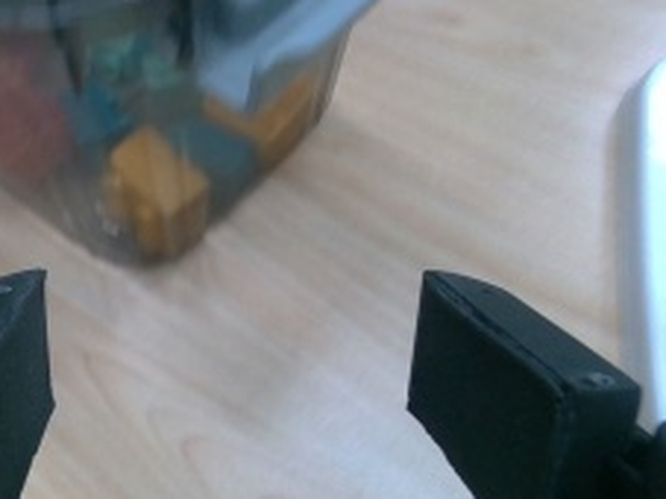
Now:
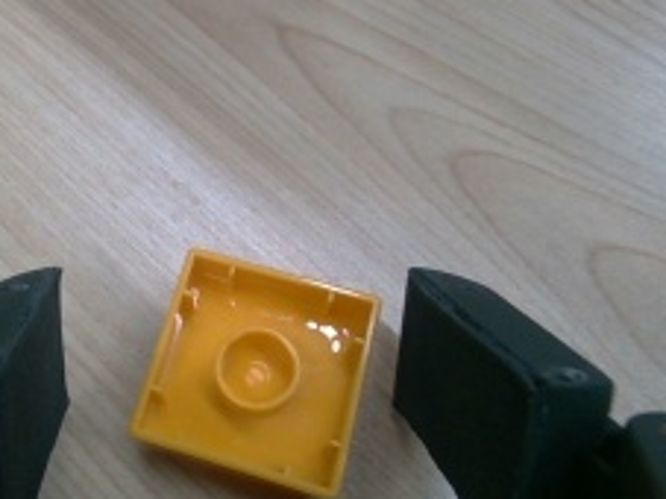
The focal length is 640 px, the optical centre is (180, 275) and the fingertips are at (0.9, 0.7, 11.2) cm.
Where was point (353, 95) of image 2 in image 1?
[128, 401]
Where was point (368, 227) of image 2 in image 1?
[130, 494]
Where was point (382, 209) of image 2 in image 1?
[140, 480]
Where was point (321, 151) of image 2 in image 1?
[106, 441]
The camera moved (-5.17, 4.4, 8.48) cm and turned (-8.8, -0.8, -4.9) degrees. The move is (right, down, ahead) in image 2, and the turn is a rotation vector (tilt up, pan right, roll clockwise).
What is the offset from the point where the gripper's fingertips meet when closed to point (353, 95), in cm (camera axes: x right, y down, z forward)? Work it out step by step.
Same point in image 1: (128, 401)
Lens distortion: small
With the camera's turn undone = (128, 401) rotated by (8.8, 0.8, 4.9) degrees = (132, 297)
Shift in x = 132 - 353 = -221 px
Pixels from centre = 132 - 180 = -48 px
Depth = (focal length * move right - pixels from centre * move ahead) / shift = (640 * (-5.17) - (-48) * 8.48) / (-221) = (-3308.8 - (-407.04)) / (-221) = -2901.76 / (-221) = 13.1 cm
Right of the camera = (x - centre x) * depth / focal length = (353 - 180) * 13.1 / 640 = 3.5 cm
Down from the camera = (y - centre y) * depth / focal length = (95 - 275) * 13.1 / 640 = -3.7 cm
Offset = (right, down, depth) - fingertips = (3.5, -3.7, 13.1) - (0.9, 0.7, 11.2) = (2.6, -4.4, 1.9) cm
Between the fingers? no
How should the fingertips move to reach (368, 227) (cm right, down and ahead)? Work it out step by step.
Same point in image 1: (130, 494)
Lens distortion: small
With the camera's turn undone = (130, 494) rotated by (8.8, 0.8, 4.9) degrees = (127, 384)
Shift in x = 127 - 368 = -241 px
Pixels from centre = 127 - 180 = -53 px
Depth = (focal length * move right - pixels from centre * move ahead) / shift = (640 * (-5.17) - (-53) * 8.48) / (-241) = (-3308.8 - (-449.44)) / (-241) = -2859.36 / (-241) = 11.9 cm
Right of the camera = (x - centre x) * depth / focal length = (368 - 180) * 11.9 / 640 = 3.5 cm
Down from the camera = (y - centre y) * depth / focal length = (227 - 275) * 11.9 / 640 = -0.9 cm
Offset = (right, down, depth) - fingertips = (3.5, -0.9, 11.9) - (0.9, 0.7, 11.2) = (2.6, -1.6, 0.7) cm
Between the fingers? maybe
